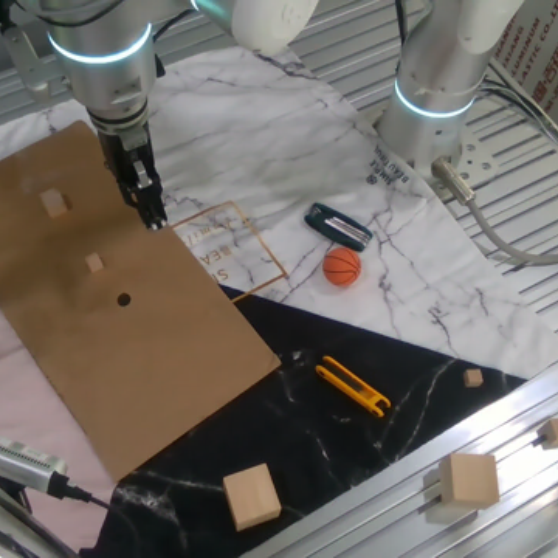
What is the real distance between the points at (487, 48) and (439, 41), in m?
0.069
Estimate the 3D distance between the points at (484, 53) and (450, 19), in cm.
8.8
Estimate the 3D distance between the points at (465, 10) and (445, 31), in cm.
6.0
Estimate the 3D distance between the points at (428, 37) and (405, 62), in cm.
7.2
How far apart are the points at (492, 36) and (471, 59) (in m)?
0.040
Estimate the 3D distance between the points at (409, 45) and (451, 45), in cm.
8.2
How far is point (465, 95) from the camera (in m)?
1.053
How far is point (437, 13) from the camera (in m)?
0.945
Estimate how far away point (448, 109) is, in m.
1.069
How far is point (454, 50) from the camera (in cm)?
96.8
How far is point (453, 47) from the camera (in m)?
0.965
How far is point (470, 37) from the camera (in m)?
0.940
